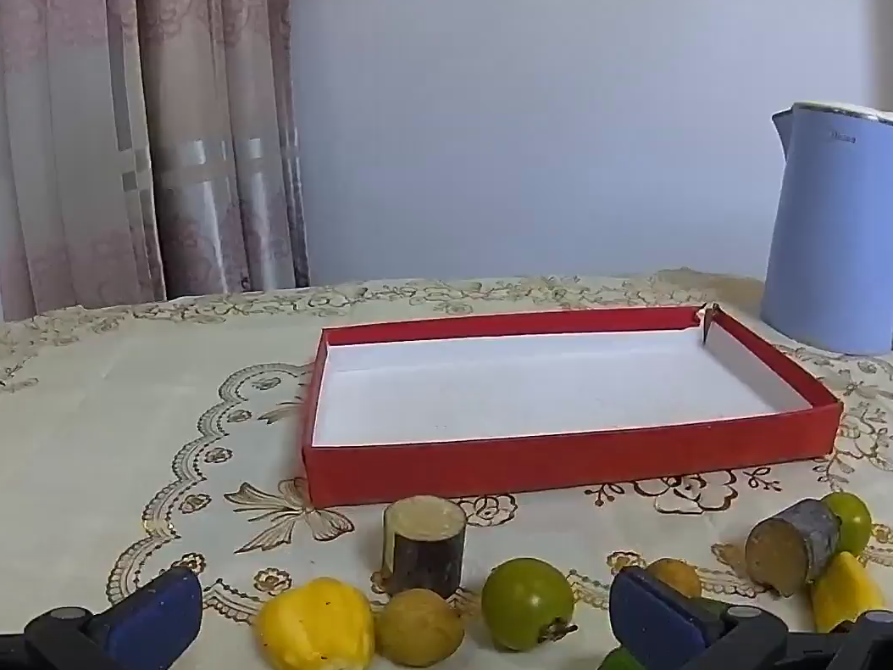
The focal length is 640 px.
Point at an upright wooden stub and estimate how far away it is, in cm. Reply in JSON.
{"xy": [424, 545], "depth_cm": 24.6}
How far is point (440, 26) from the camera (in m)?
1.110
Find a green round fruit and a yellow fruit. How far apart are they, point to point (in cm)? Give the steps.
Green round fruit: pixel (528, 603), depth: about 22.1 cm
Yellow fruit: pixel (318, 633), depth: about 21.8 cm
Gap across the image: about 7.7 cm
Depth gap = 22.1 - 21.8 = 0.3 cm
Total distance = sqrt(gap across the image^2 + depth gap^2) = sqrt(7.7^2 + 0.3^2) = 7.7 cm
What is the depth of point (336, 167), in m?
1.318
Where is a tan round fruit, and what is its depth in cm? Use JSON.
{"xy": [419, 626], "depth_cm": 22.0}
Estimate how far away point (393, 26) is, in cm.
114.2
